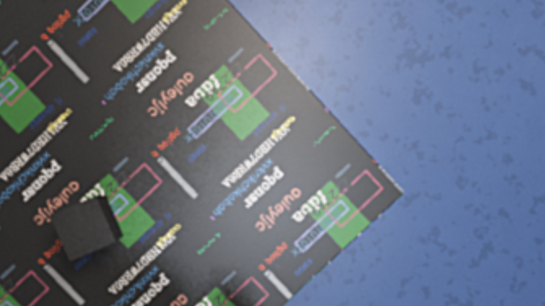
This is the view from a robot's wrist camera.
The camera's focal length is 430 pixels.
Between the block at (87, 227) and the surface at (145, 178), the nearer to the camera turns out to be the block at (87, 227).
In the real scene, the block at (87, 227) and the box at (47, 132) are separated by 51 millimetres, point to point.
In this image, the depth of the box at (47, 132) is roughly 183 millimetres.
